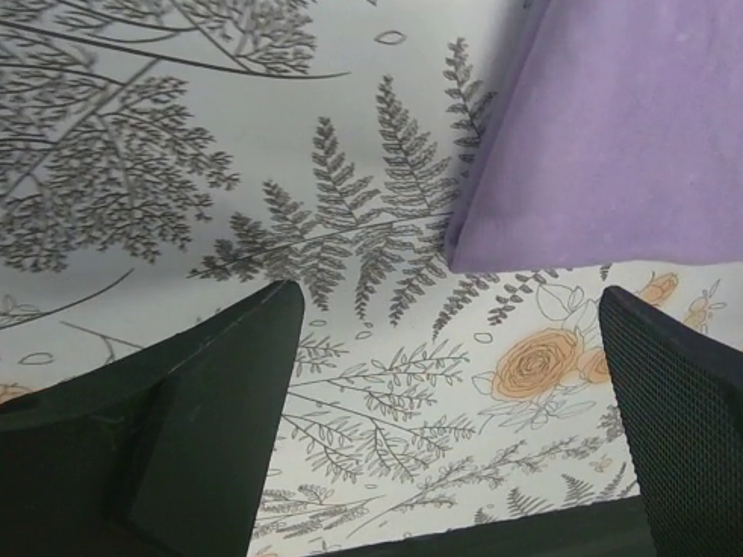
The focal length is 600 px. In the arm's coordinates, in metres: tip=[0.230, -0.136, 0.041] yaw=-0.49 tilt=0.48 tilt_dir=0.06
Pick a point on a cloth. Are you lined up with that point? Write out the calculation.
Cloth: pixel (727, 93)
Spot straight below the gripper: (405, 232)
Offset right in the image ≈ 0.102 m
Offset up in the image ≈ 0.028 m
Image right, in the arm's axes = (cos(yaw), sin(yaw)) = (cos(-0.49), sin(-0.49)) = (0.882, -0.471)
Image up, in the arm's axes = (-sin(yaw), cos(yaw)) = (0.471, 0.882)
Move = offset right × image right + offset up × image up = 0.102 × (0.882, -0.471) + 0.028 × (0.471, 0.882) = (0.103, -0.023) m
Goal = tip + move = (0.230, -0.136) + (0.103, -0.023) = (0.333, -0.159) m
Distance to move = √(0.103² + (-0.023)²) = 0.106 m
Lined up (within 0.02 m)? 0.106 ≥ 0.02, so no
